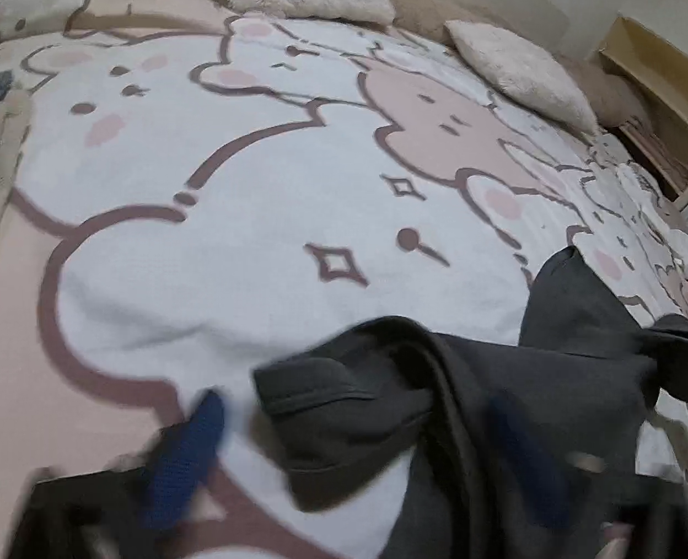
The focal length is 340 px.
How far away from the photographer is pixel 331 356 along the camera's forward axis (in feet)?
0.428

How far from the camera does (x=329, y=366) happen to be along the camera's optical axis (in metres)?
0.112

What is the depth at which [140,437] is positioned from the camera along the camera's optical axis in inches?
3.59

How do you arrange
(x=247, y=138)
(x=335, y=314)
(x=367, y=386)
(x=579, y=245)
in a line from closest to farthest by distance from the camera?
1. (x=367, y=386)
2. (x=335, y=314)
3. (x=247, y=138)
4. (x=579, y=245)

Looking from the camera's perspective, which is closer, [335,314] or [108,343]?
[108,343]

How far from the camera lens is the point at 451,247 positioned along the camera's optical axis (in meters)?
0.211

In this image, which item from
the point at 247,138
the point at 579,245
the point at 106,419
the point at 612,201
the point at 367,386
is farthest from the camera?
the point at 612,201

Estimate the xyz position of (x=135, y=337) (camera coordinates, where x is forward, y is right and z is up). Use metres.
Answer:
(0.113, -0.081, -0.021)

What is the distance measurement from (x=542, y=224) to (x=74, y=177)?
377 millimetres

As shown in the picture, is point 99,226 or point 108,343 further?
point 99,226

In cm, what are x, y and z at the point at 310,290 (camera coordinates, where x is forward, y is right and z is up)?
(15.6, -1.5, -0.5)

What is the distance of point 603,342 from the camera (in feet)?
0.637

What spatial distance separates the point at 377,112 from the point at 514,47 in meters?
0.610

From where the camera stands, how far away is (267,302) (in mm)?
145

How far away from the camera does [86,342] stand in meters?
0.102

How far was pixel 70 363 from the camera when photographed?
9.4cm

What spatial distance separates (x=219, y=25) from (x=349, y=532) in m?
0.545

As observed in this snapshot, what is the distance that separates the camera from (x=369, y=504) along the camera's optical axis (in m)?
0.103

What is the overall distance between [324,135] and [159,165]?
0.130 m

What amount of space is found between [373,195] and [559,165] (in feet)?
1.442

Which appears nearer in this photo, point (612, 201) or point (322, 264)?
point (322, 264)

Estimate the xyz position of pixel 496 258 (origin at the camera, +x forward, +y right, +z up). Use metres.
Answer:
(0.221, 0.107, 0.016)

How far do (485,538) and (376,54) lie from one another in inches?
23.16
